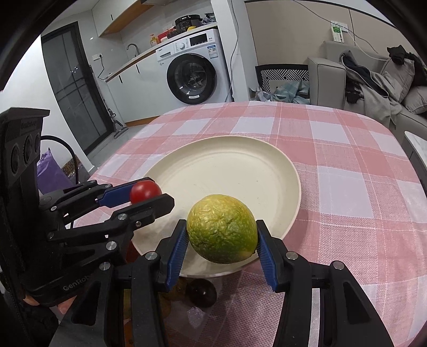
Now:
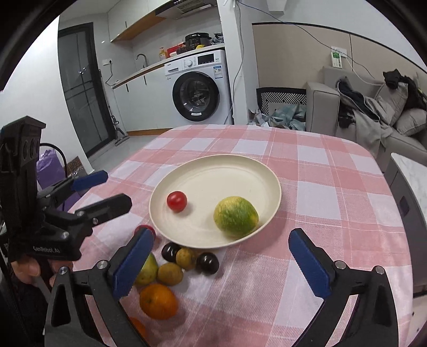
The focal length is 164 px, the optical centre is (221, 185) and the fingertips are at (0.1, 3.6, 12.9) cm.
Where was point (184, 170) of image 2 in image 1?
[173, 159]
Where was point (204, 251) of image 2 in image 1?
[195, 279]
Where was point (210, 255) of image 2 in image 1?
[204, 284]
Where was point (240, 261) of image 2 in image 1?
[246, 287]
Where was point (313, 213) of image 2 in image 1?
[341, 211]
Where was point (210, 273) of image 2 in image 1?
[204, 307]
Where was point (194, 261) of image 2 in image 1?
[182, 292]
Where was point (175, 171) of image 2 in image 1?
[162, 161]
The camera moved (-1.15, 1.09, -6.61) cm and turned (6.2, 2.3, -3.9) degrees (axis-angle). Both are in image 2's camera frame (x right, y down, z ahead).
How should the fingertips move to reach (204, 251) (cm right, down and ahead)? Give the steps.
Match in image 1: (195, 279)
Lens distortion: too large to triangulate
Estimated depth ≈ 18.2 cm
Right of the camera ≈ -2.0 cm
Down from the camera ≈ 7.9 cm
Offset = (right, down, depth) - fingertips = (-2.0, 7.9, 18.2) - (0.1, 3.6, 12.9) = (-2.1, 4.3, 5.3) cm
Between the fingers? no
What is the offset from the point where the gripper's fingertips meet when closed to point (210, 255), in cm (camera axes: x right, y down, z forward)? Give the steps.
Match in image 1: (204, 284)
Lens distortion: too large to triangulate
Estimated depth ≈ 16.4 cm
Right of the camera ≈ -1.1 cm
Down from the camera ≈ 7.5 cm
Offset = (right, down, depth) - fingertips = (-1.1, 7.5, 16.4) - (0.1, 3.6, 12.9) = (-1.2, 3.9, 3.5) cm
Between the fingers? no
